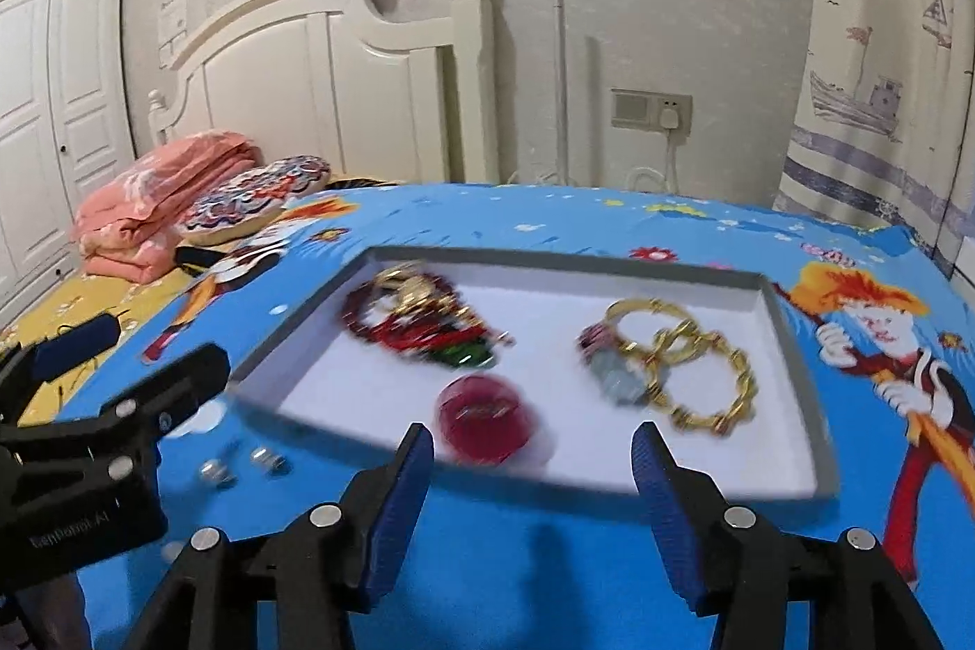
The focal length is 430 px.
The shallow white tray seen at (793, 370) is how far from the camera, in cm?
roughly 19.1 centimetres
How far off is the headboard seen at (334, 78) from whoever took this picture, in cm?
roughly 89.7 centimetres
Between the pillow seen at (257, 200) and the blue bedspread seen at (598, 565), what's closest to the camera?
the blue bedspread
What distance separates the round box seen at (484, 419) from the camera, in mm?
roughly 178 millimetres
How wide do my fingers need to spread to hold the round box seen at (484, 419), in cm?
roughly 4.0 centimetres
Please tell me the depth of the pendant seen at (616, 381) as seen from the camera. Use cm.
roughly 20.8 centimetres
